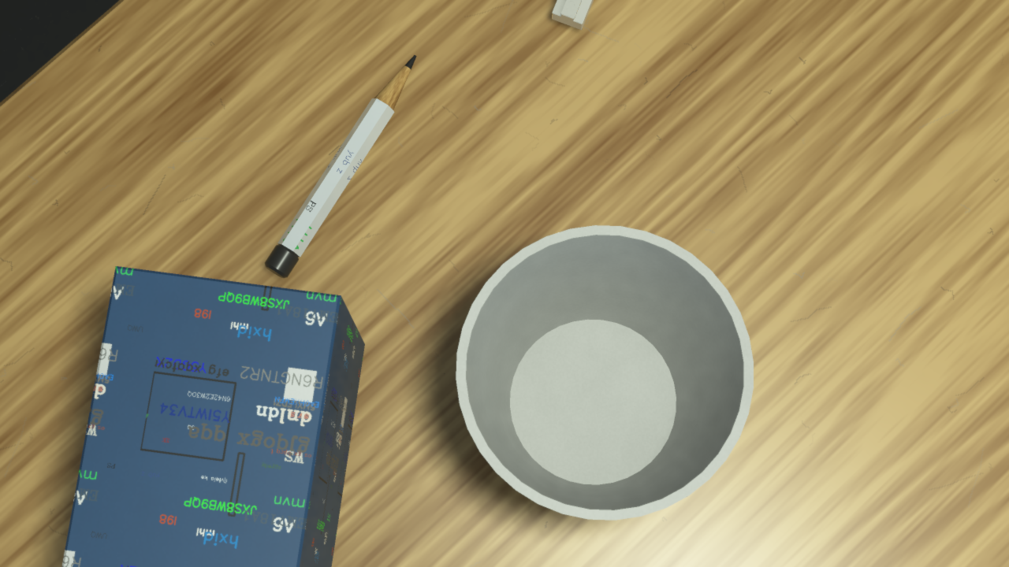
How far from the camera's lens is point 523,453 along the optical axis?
23.48 inches

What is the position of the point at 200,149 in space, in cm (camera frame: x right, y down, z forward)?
(-10.8, -4.8, 63.4)

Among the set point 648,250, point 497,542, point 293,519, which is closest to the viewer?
point 293,519

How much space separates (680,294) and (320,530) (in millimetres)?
136

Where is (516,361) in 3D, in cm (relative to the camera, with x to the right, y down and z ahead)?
(0.4, 2.7, 61.1)

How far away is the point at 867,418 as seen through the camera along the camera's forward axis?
61.6 centimetres

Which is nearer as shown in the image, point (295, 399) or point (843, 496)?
point (295, 399)

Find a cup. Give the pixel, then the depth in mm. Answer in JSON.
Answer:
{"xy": [605, 372], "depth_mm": 615}

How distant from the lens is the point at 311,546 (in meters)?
0.539

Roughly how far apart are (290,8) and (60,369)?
0.503ft

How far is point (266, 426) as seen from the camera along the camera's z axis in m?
0.521

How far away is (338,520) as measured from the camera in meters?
0.608

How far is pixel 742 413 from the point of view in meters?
0.537

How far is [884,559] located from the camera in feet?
1.989

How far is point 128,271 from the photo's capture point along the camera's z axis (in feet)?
1.740

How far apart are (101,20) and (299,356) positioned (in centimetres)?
18.7

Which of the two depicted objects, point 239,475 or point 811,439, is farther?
point 811,439
